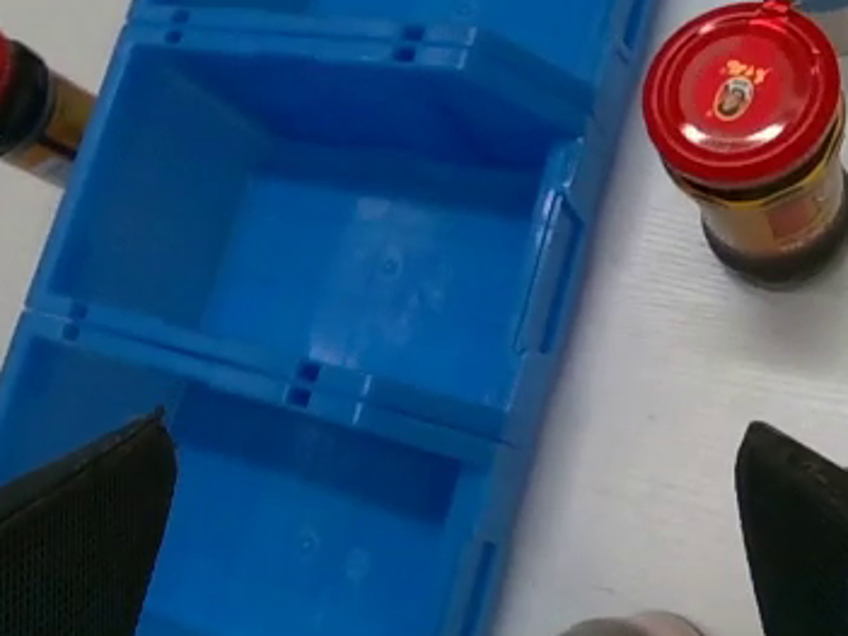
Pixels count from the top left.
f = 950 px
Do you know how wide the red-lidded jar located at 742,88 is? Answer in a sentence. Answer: The physical width of the red-lidded jar located at 742,88 comes out to 5.8 cm.
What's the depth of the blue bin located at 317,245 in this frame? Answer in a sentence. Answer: Relative to the camera, the blue bin located at 317,245 sits at a depth of 53.4 cm.
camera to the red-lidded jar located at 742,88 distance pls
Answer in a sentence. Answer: Relative to the camera, the red-lidded jar located at 742,88 sits at a depth of 31.5 cm.
